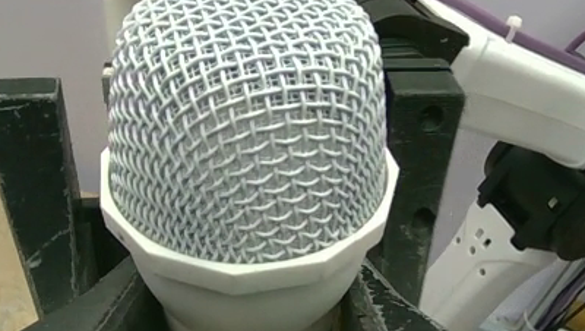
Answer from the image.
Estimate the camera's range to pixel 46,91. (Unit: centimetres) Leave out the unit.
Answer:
16.4
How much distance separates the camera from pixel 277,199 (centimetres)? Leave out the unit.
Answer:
8.8
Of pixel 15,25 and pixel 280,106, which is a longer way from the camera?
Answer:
pixel 15,25
